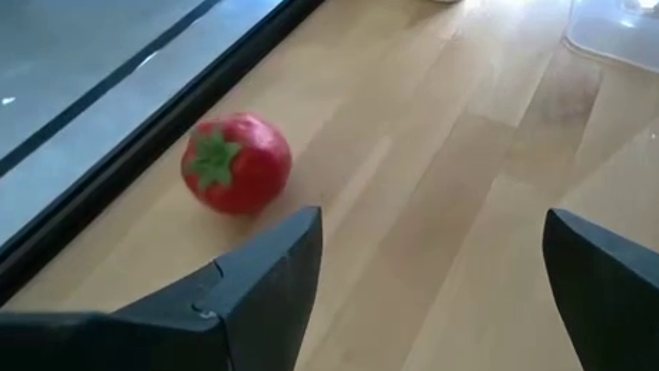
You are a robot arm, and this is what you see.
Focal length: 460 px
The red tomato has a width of 70 mm.
